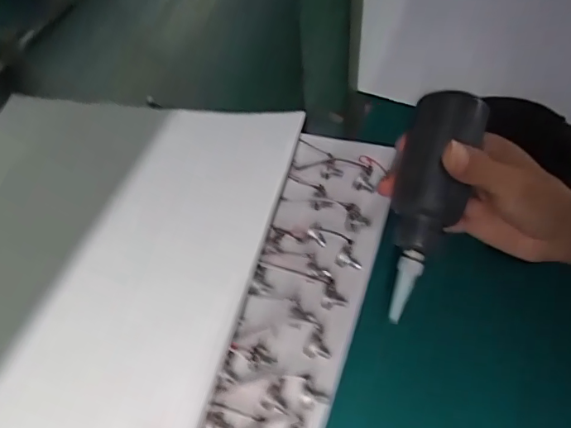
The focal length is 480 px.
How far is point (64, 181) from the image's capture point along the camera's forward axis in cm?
58.6

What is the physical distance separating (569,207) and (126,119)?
0.437m

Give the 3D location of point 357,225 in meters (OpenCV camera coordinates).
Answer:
(0.061, 0.009, 0.406)

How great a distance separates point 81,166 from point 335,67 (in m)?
0.323

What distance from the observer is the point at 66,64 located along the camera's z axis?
715 millimetres

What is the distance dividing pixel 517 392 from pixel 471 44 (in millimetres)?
615

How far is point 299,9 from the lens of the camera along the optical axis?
1.382ft

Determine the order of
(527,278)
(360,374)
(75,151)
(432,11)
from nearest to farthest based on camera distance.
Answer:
(527,278), (360,374), (75,151), (432,11)

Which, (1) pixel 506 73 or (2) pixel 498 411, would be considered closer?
(2) pixel 498 411

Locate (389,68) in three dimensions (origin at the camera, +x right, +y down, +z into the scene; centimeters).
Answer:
(19.1, -26.9, 88.4)

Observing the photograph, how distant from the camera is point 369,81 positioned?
921 millimetres

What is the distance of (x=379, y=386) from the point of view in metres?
0.400

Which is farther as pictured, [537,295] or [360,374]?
[360,374]

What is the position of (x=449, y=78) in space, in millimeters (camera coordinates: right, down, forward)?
(305, -252, 890)

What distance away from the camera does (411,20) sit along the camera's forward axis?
77.1 centimetres

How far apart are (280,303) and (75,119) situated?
13.24 inches

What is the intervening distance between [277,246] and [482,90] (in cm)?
66.4

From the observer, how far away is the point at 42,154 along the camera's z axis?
57.0 centimetres

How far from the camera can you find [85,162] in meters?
0.573

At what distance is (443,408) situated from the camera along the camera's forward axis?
0.391 meters

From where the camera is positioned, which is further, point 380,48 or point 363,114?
point 380,48

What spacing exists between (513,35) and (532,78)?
0.123 metres

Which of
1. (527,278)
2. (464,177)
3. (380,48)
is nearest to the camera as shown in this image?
(464,177)
